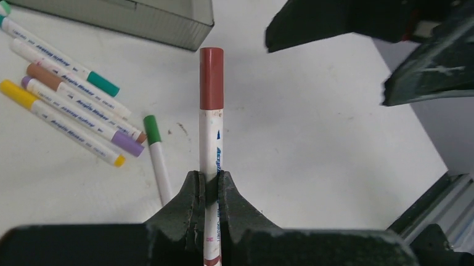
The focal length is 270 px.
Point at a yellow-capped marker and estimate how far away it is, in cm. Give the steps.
Location: (23, 97)
Opposite edges: (0, 83), (123, 163)
Apparent size = sqrt((123 - 0)**2 + (163 - 83)**2) = 147 px
Actual size ~ 12.4 cm
Distance = focal length * actual size / apparent size = 270 * 12.4 / 147 = 22.8 cm
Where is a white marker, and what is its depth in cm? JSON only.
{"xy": [21, 48], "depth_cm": 24.3}
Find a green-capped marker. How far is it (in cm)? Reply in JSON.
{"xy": [150, 120], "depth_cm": 27.4}
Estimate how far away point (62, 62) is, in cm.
25.7
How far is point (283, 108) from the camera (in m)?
0.375
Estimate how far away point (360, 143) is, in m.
0.423
